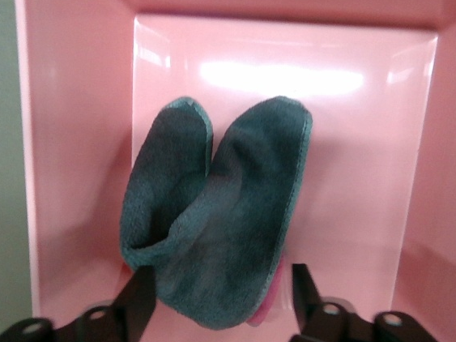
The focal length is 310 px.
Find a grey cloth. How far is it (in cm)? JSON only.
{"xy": [215, 262], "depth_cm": 18.2}
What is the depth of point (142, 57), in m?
0.233
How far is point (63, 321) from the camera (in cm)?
18.8
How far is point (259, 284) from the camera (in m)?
0.176
